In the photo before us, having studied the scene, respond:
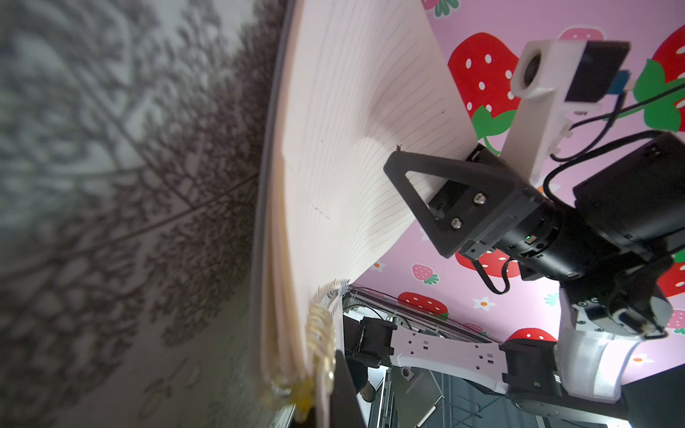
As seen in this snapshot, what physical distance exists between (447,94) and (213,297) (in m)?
0.16

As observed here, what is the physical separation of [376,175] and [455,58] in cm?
44.5

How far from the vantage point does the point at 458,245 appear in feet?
0.49

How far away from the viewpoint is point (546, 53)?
0.13 meters

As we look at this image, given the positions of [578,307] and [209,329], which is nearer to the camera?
[209,329]

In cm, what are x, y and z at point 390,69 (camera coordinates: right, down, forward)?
(2.5, -6.4, 10.6)

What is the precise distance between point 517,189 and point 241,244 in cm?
13.6

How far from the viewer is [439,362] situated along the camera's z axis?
432mm

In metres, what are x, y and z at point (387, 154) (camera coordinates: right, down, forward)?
(0.033, -0.038, 0.147)

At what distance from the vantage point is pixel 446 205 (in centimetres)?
15.6

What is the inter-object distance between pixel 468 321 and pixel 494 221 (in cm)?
80.4

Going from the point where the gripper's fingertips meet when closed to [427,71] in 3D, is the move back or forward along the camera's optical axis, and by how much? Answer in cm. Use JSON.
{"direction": "forward", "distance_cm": 3.1}

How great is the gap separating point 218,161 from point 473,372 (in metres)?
0.51

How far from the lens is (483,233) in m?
0.14

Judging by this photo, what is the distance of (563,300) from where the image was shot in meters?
0.23

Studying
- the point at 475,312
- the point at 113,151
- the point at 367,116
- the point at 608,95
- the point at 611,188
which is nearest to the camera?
the point at 113,151

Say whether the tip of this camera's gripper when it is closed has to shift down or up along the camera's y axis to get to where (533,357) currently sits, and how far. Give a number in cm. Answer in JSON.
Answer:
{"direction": "down", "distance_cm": 15.3}

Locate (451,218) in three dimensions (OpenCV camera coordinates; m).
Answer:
(0.074, -0.002, 0.150)

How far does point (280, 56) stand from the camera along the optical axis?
5.2 centimetres

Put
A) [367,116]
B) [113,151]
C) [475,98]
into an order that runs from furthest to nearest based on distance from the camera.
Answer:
[475,98]
[367,116]
[113,151]

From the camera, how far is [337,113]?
8.0 centimetres

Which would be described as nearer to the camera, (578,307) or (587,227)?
(587,227)

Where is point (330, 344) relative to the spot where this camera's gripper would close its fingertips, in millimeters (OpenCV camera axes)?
(-1, -15, -20)

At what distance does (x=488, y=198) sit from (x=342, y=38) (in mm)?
112

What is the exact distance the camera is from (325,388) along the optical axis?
0.215ft

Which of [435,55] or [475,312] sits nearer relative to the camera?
[435,55]

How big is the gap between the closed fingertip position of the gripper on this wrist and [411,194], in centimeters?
9.8
